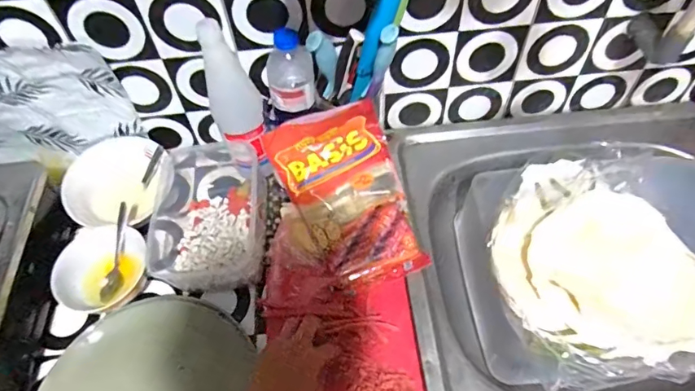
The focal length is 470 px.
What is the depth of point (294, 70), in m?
0.575
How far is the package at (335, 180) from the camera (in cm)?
60.7
